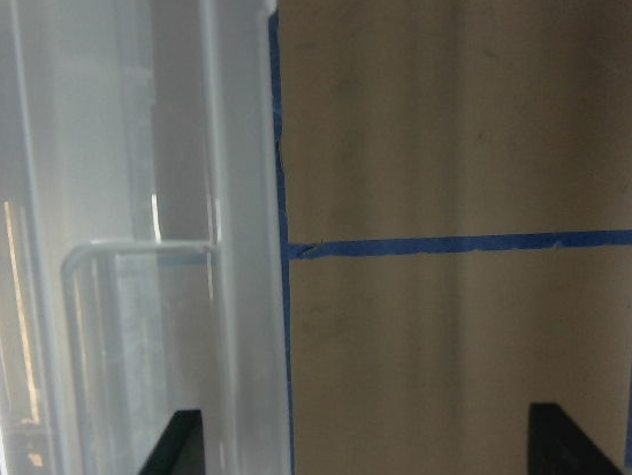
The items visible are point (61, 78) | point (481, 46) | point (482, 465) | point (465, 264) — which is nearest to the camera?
point (61, 78)

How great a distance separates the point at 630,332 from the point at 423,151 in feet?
0.618

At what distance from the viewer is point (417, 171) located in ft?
1.067

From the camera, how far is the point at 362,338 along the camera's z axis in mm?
341

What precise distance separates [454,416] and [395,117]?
0.199 metres

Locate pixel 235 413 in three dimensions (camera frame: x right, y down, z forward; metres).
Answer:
(-0.051, 0.111, 0.341)

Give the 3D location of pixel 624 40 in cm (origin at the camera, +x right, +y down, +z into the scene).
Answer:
(18.9, -12.0, 32.2)

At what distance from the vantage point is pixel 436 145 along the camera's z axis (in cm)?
32.4

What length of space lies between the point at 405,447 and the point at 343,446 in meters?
0.042

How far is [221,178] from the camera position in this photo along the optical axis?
315 mm

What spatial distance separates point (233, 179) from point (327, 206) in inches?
2.31

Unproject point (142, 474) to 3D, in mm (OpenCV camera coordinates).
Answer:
(-37, 50, 115)

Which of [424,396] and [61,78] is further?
[424,396]

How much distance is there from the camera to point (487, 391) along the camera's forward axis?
355 millimetres

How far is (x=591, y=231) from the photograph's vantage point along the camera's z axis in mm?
341

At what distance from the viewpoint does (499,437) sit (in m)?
0.362

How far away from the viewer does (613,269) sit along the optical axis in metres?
0.347

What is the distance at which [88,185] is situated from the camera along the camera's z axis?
0.305m

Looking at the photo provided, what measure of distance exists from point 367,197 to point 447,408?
15.0cm

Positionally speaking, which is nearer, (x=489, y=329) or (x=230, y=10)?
(x=230, y=10)

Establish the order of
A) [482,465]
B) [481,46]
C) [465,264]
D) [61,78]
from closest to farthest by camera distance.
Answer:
[61,78] → [481,46] → [465,264] → [482,465]

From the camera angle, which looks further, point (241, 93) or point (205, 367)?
point (205, 367)

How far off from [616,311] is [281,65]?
268mm
